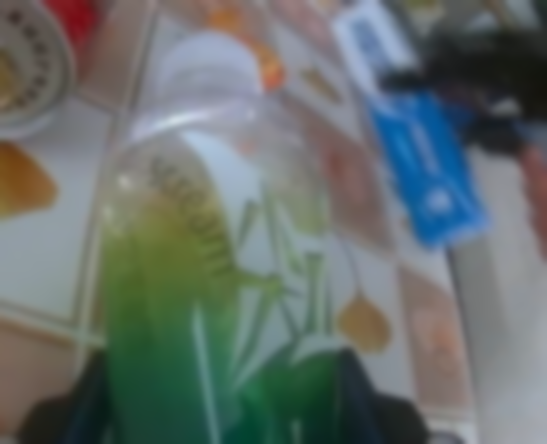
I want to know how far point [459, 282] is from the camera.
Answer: 1678 millimetres
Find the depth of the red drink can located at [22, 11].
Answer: 94 millimetres
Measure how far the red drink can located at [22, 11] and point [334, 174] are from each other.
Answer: 226 millimetres
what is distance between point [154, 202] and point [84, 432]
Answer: 54 millimetres
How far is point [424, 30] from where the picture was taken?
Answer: 1764 millimetres
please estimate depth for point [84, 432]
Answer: 82 millimetres
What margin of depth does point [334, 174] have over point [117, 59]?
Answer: 98 millimetres
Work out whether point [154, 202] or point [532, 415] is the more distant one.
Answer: Point [532, 415]
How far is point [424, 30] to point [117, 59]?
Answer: 1882 millimetres
